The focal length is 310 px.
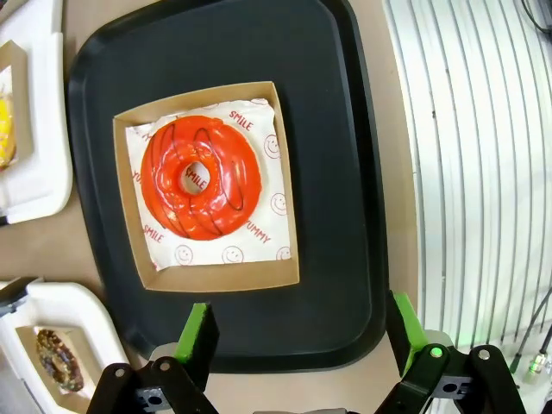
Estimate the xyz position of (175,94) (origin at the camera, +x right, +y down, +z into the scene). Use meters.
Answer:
(-0.090, -0.109, 0.237)

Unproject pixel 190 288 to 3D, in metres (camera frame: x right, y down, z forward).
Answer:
(-0.079, 0.056, 0.256)

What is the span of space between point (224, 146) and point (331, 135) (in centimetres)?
8.3

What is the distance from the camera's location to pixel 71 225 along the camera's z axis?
281 millimetres

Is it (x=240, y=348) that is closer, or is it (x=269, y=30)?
(x=269, y=30)

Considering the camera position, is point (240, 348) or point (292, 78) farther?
point (240, 348)

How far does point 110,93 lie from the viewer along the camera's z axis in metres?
0.243

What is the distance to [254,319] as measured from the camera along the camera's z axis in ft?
0.913

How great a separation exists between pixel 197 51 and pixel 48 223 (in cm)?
24.9

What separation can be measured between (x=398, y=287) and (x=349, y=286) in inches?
1.70

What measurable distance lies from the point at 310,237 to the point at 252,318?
0.311ft

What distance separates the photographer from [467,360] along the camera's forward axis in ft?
0.287

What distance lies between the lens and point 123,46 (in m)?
0.231

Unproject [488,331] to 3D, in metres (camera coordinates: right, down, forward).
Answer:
(0.332, 0.174, 0.404)

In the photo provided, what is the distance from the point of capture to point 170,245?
10.42 inches

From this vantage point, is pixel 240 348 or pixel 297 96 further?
pixel 240 348

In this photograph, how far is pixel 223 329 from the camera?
0.285 meters

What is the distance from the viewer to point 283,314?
27.4 centimetres

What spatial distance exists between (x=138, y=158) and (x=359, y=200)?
0.190 m

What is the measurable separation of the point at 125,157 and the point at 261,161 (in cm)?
12.1

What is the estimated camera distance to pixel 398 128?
8.94 inches
